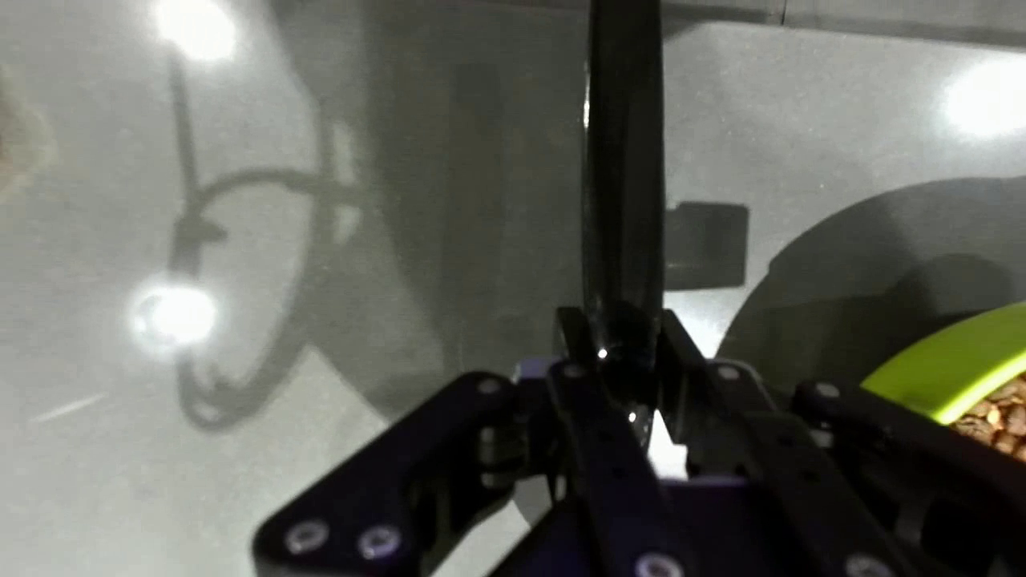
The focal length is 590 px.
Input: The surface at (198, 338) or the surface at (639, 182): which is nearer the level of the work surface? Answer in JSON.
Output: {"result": "surface at (198, 338)"}
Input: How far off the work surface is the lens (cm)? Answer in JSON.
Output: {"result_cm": 23.4}
